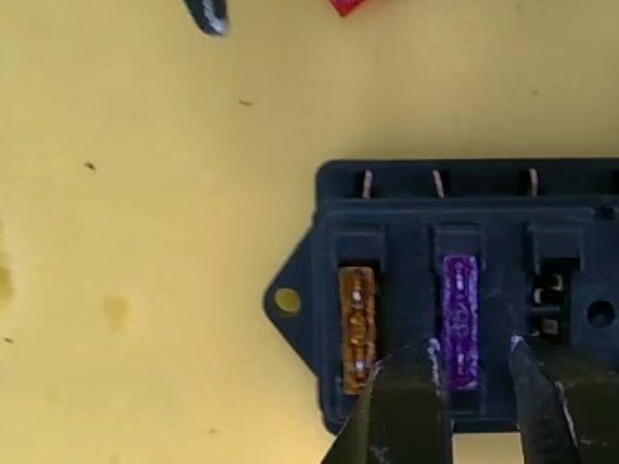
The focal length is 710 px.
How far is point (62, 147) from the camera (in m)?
0.132
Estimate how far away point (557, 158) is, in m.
0.134
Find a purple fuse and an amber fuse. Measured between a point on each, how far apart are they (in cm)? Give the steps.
Purple fuse: at (461, 320), depth ≈ 11.6 cm
Amber fuse: at (360, 320), depth ≈ 11.4 cm
Gap across the image ≈ 1.6 cm
Depth gap = 11.6 - 11.4 = 0.2 cm
Total distance = √(gap across the image² + depth gap²) = √(1.6² + 0.2²) = 1.6 cm
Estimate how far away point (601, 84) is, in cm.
13.9
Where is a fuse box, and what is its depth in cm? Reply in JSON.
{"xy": [588, 293], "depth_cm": 11.7}
